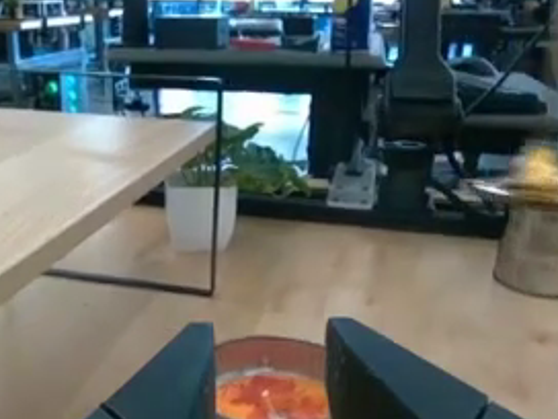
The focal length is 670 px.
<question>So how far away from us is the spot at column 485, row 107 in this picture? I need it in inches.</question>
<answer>41.6in</answer>
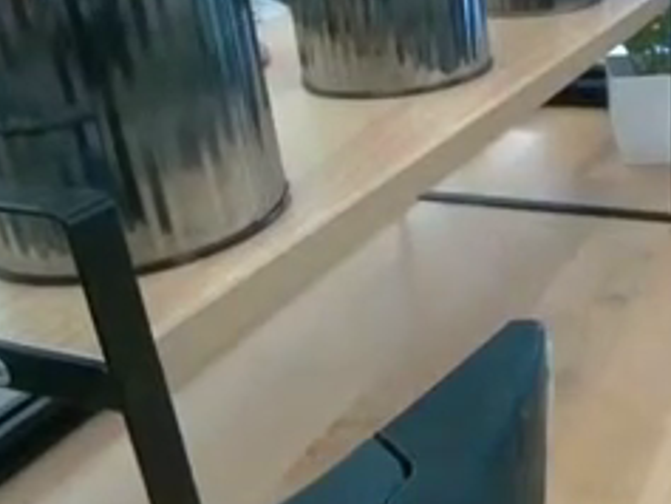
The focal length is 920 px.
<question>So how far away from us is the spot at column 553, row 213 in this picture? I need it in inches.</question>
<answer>22.6in</answer>
